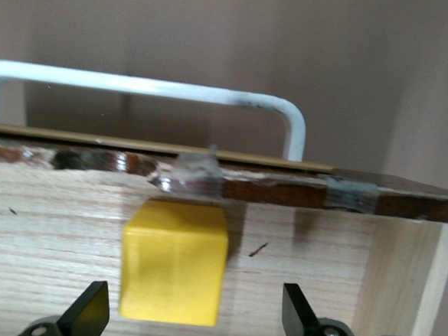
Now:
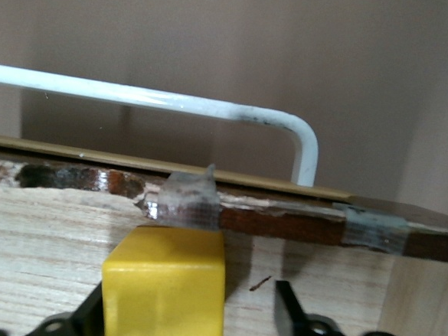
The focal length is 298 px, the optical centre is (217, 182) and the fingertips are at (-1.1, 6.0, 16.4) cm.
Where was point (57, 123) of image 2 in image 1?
[59, 111]
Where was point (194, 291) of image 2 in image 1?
[199, 255]
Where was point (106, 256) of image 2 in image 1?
[119, 231]
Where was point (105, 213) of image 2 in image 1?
[117, 192]
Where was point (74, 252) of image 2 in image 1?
[91, 229]
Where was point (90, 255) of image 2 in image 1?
[105, 230]
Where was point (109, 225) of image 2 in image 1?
[121, 203]
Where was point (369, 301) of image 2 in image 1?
[354, 262]
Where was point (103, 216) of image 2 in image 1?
[116, 196]
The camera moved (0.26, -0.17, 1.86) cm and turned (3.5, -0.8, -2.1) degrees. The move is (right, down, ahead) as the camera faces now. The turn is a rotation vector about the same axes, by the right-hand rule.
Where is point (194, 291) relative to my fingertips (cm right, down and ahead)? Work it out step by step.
Same point in image 1: (199, 255)
Lens distortion: small
Corrected for the turn = (199, 255) rotated by (-3.5, 0.8, 2.1) degrees = (200, 274)
Parallax in y = 274 - 291 = -17 px
Pixels from centre = 274 - 182 = 92 px
Depth = (focal length × move down - pixels from centre × move ahead) / parallax = (298 × (-0.17) - 92 × 1.86) / (-17) = (-50.66 - 171.12) / (-17) = -221.78 / (-17) = 13.0 cm
Right of the camera = (x - centre x) × depth / focal length = (194 - 217) × 13.0 / 298 = -1.0 cm
Down from the camera = (y - centre y) × depth / focal length = (291 - 182) × 13.0 / 298 = 4.8 cm
From the fingertips = (right, down, depth) - fingertips = (-1.0, 4.8, 13.0) - (-1.1, 6.0, 16.4) = (0.1, -1.2, -3.4) cm
Between the fingers? maybe
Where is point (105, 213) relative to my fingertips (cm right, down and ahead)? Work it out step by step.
Same point in image 1: (117, 192)
Lens distortion: small
Corrected for the turn = (117, 192) rotated by (-3.5, 0.8, 2.1) degrees = (121, 207)
Parallax in x = 121 - 105 = 16 px
Pixels from centre = 121 - 217 = -96 px
Depth = (focal length × move right - pixels from centre × move ahead) / parallax = (298 × 0.26 - (-96) × 1.86) / 16 = (77.48 - (-178.56)) / 16 = 256.04 / 16 = 16.0 cm
Right of the camera = (x - centre x) × depth / focal length = (105 - 217) × 16.0 / 298 = -6.0 cm
Down from the camera = (y - centre y) × depth / focal length = (213 - 182) × 16.0 / 298 = 1.7 cm
From the fingertips = (right, down, depth) - fingertips = (-6.0, 1.7, 16.0) - (-1.1, 6.0, 16.4) = (-4.9, -4.3, -0.4) cm
Between the fingers? no
